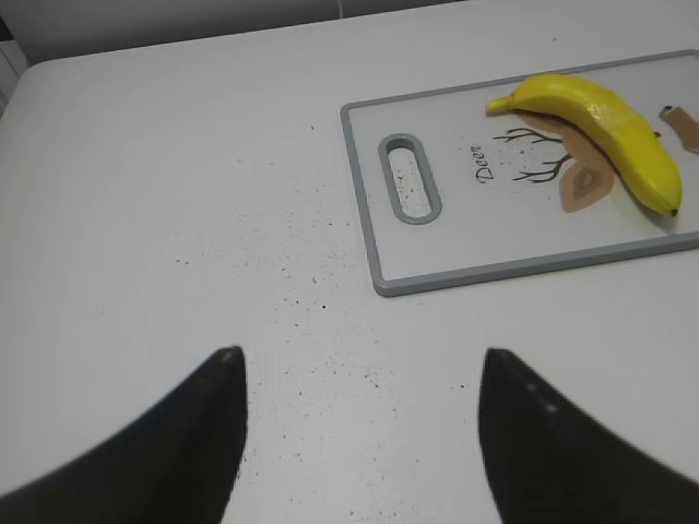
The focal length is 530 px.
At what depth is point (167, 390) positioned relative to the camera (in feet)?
1.172

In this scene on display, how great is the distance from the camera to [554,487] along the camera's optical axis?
80 mm

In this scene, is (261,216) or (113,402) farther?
(261,216)

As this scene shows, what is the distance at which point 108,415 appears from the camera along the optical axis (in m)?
0.350

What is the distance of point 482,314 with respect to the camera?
369 millimetres

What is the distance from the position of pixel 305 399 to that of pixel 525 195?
0.230m

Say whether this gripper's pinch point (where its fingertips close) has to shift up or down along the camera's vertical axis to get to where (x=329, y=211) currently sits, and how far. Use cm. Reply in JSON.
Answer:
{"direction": "up", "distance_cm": 6.2}

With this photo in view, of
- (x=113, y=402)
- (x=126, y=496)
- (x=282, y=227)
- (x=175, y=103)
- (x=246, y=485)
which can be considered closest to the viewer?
(x=126, y=496)

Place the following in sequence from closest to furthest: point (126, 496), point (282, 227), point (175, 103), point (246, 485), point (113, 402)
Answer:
point (126, 496) < point (246, 485) < point (113, 402) < point (282, 227) < point (175, 103)

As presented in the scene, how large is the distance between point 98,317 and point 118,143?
0.201 metres

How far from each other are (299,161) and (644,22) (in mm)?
395

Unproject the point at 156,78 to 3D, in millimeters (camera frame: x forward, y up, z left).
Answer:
(588, 184, 214)

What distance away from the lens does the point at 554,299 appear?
37.1 centimetres

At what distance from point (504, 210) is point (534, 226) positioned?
0.027 m

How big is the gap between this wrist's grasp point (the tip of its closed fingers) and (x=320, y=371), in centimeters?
24.2

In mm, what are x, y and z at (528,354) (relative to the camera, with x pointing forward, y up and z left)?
(348, -70, -113)

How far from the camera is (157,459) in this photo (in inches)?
2.98

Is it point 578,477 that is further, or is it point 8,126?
point 8,126

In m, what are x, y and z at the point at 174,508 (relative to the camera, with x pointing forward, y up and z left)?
(0.079, -0.038, 0.026)

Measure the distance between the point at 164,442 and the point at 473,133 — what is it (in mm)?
435

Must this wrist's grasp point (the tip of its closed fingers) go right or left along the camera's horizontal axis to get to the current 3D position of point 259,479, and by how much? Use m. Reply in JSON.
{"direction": "left", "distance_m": 0.057}

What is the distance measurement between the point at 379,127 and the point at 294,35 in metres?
0.202

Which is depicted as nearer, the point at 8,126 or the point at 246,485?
the point at 246,485

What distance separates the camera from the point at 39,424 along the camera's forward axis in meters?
0.350

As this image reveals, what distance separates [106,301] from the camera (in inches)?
16.00

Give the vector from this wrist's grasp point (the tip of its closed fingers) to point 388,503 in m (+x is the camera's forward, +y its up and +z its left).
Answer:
(0.182, -0.112, -0.017)

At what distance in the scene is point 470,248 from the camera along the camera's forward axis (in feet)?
1.306
